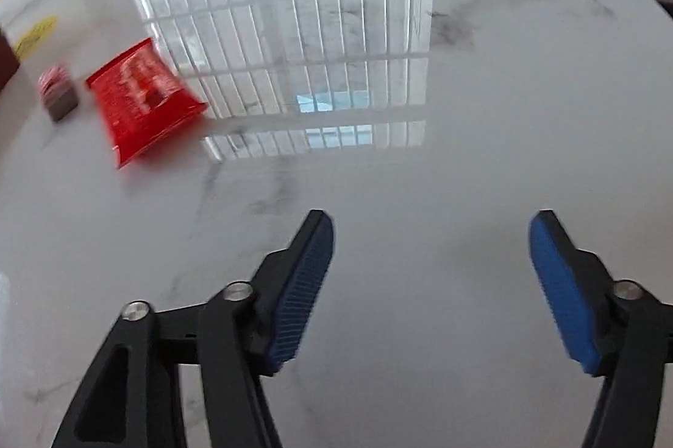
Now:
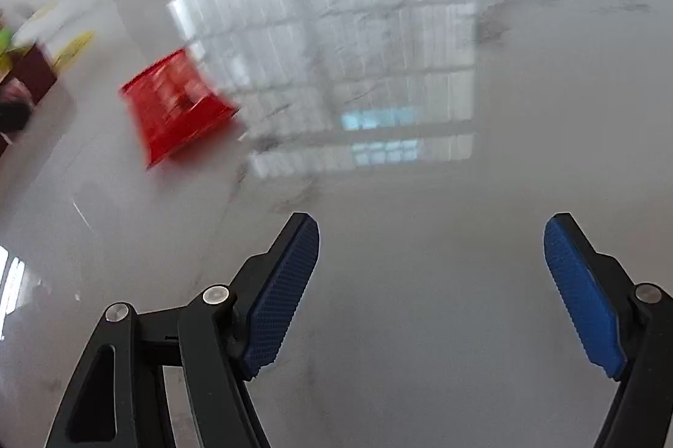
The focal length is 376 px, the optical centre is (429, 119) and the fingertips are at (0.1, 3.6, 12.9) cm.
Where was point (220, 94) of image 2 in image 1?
[185, 82]
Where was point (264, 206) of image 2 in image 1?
[240, 204]
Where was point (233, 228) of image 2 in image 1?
[209, 226]
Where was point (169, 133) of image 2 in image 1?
[139, 129]
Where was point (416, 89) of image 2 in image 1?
[375, 75]
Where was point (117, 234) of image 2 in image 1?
[89, 234]
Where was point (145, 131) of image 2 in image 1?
[114, 126]
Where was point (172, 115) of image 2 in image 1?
[142, 111]
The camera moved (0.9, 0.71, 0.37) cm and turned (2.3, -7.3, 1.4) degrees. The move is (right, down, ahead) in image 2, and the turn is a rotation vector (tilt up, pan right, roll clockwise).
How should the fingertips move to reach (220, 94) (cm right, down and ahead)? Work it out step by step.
Match in image 1: (185, 82)
Lens distortion: too large to triangulate
Estimated depth ≈ 18.9 cm
Right of the camera ≈ -11.8 cm
Down from the camera ≈ -1.4 cm
From the fingertips = (right, down, depth) − fingertips = (-11.8, -1.4, 18.9) − (0.1, 3.6, 12.9) = (-11.9, -5.0, 6.0) cm
Would closing now pinch that exact spot? no
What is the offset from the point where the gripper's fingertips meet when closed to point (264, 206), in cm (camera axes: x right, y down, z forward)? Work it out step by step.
Match in image 1: (240, 204)
Lens distortion: too large to triangulate
Estimated depth ≈ 15.2 cm
Right of the camera ≈ -7.3 cm
Down from the camera ≈ 3.8 cm
From the fingertips = (right, down, depth) − fingertips = (-7.3, 3.8, 15.2) − (0.1, 3.6, 12.9) = (-7.4, 0.2, 2.3) cm
Would closing now pinch that exact spot? no
